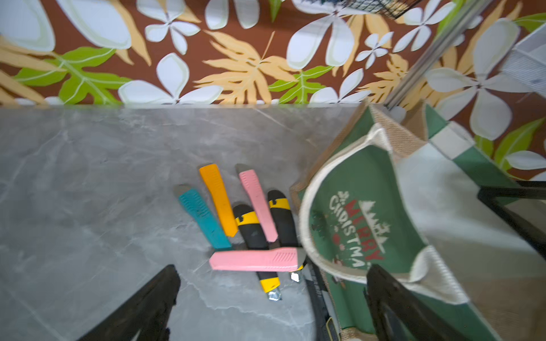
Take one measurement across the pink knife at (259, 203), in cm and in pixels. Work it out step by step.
Physical size ~ 16.5 cm
Edges: (242, 164), (275, 240)
Apparent size = sqrt((275 - 242)**2 + (240 - 164)**2) = 83 px
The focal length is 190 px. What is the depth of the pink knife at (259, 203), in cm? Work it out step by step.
Distance from the camera = focal length * physical size / apparent size = 190 * 16.5 / 83 = 37.8 cm
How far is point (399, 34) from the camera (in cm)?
50.7
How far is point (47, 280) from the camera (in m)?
0.256
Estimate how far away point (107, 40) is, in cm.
34.6
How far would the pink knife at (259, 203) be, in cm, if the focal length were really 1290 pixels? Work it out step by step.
Distance from the camera = focal length * physical size / apparent size = 1290 * 16.5 / 83 = 256.4 cm
